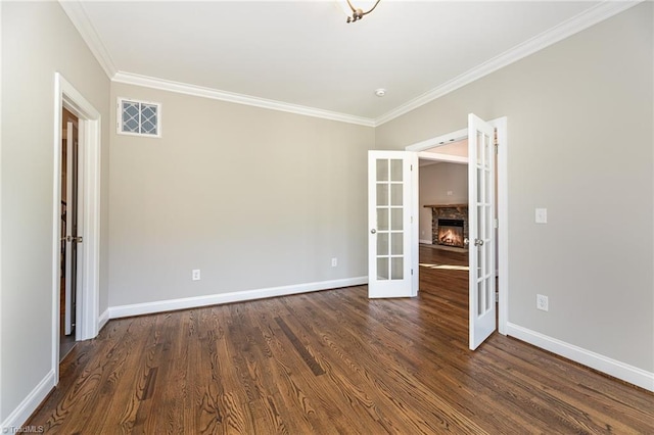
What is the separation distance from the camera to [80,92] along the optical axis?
6.89 ft

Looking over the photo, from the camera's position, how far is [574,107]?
2090mm

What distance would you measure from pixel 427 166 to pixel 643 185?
777cm

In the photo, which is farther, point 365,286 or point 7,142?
point 365,286

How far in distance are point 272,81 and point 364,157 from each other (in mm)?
1885

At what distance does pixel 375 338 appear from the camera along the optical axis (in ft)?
8.09

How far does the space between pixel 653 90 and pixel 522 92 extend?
0.83 m

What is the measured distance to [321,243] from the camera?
13.0ft

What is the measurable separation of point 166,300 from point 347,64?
3.30 m

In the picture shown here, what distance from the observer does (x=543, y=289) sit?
230cm

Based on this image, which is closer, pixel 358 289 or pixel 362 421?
pixel 362 421

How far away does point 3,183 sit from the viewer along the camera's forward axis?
1.30 m

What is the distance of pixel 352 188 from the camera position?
4211 millimetres

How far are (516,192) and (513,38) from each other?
133 centimetres

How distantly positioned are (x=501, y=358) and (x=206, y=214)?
332 cm

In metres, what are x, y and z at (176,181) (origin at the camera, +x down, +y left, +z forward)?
(-0.43, 1.77, 3.09)

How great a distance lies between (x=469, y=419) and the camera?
4.92 ft

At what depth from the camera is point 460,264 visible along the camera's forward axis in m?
5.77

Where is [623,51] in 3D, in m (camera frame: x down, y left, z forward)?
(-1.17, -2.09, 1.85)

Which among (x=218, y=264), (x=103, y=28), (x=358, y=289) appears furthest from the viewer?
(x=358, y=289)

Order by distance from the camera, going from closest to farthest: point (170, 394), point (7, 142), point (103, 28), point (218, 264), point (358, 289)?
point (7, 142), point (170, 394), point (103, 28), point (218, 264), point (358, 289)

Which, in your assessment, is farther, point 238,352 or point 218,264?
point 218,264

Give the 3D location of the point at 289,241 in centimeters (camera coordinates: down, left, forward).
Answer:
(34, 53, 375)
